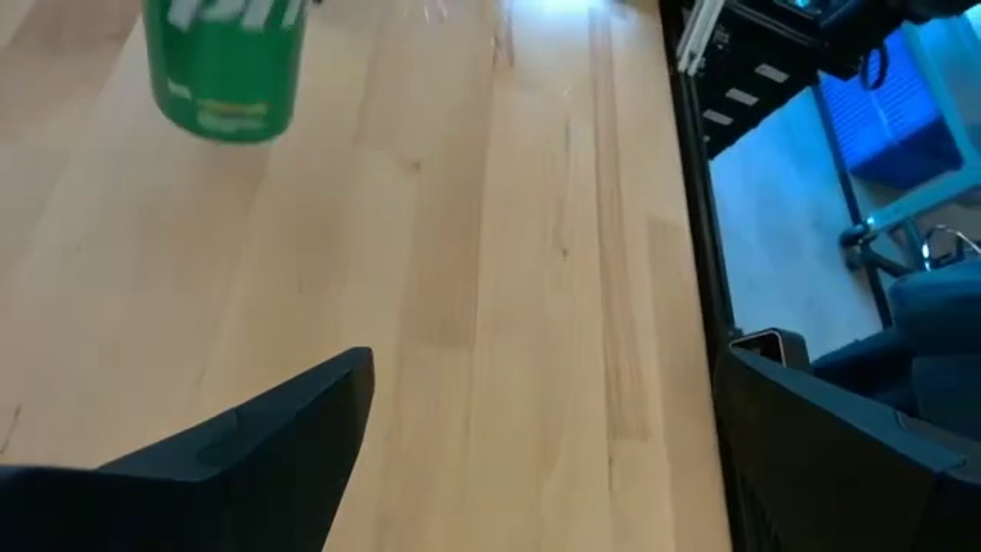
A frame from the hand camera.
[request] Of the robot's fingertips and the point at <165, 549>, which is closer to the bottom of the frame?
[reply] The point at <165, 549> is nearer the bottom of the frame than the robot's fingertips.
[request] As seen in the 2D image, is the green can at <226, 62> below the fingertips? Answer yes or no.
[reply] No.
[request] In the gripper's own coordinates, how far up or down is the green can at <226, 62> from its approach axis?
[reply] Go 73 millimetres up.
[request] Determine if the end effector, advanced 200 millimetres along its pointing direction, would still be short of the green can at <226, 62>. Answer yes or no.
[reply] no
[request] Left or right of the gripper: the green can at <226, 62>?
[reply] I'd say left.
